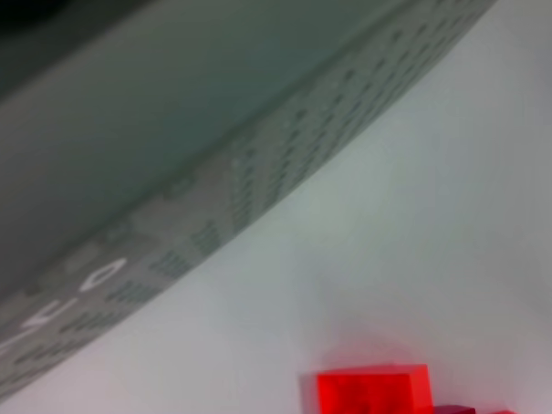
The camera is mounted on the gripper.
* **the spot at (141, 257) depth:** 105 mm
* **closer: the spot at (474, 32) or the spot at (130, 244):** The spot at (130, 244)
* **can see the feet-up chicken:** No
